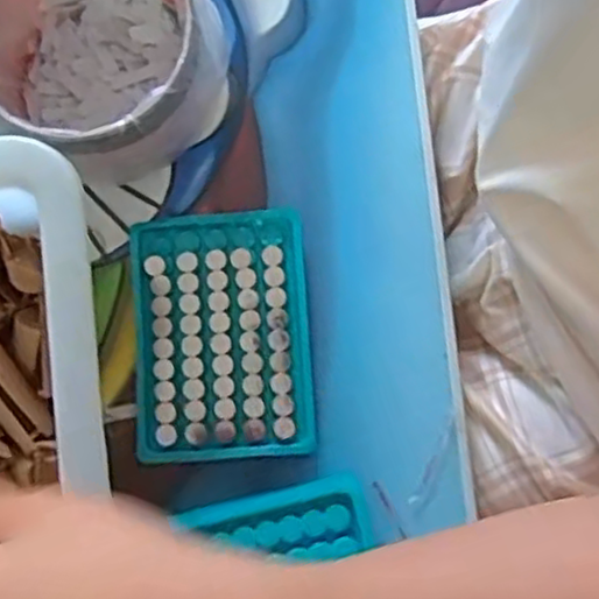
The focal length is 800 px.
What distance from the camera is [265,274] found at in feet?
1.440

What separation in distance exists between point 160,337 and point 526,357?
0.196 m

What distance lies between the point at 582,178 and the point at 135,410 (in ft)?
0.838

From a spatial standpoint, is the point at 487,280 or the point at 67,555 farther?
the point at 487,280

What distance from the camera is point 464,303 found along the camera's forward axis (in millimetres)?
476

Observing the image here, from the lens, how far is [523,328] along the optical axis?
0.428 m

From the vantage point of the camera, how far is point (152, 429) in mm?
429

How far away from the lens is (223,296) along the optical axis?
0.436 metres

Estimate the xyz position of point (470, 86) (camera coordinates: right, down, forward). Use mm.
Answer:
(102, -127, 479)

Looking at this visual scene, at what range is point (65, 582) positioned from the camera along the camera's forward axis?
0.212 metres

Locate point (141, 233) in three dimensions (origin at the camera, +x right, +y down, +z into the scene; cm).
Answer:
(-8.8, -3.7, 44.2)

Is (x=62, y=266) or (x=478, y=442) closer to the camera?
(x=62, y=266)

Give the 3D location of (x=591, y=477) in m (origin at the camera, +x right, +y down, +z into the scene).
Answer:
(0.145, 0.088, 0.411)

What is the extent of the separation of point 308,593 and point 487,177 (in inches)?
9.50

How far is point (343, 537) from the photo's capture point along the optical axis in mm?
394

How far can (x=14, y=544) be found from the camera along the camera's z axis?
225mm

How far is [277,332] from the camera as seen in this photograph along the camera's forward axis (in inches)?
17.12

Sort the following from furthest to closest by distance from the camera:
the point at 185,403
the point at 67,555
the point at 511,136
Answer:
the point at 185,403
the point at 511,136
the point at 67,555

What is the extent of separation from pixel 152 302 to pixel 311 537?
14.9 centimetres

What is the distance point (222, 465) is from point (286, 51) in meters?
0.236

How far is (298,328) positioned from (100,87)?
0.174 meters

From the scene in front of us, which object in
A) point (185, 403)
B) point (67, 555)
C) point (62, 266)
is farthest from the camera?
point (185, 403)

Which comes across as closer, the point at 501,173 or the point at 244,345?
the point at 501,173
